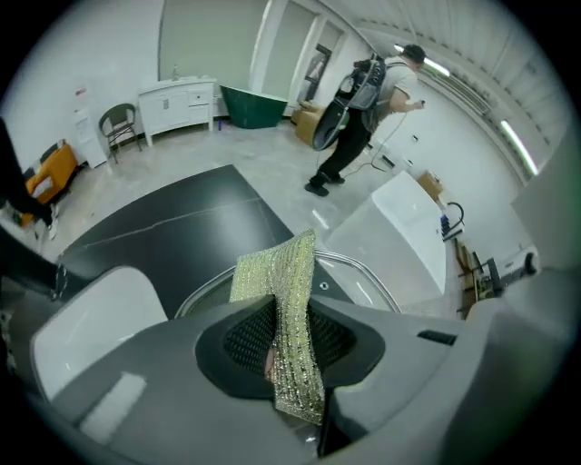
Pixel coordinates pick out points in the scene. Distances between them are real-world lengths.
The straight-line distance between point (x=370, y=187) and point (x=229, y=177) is 238 cm.
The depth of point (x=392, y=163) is 333 cm.
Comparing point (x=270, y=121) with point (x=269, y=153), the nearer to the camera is point (x=269, y=153).
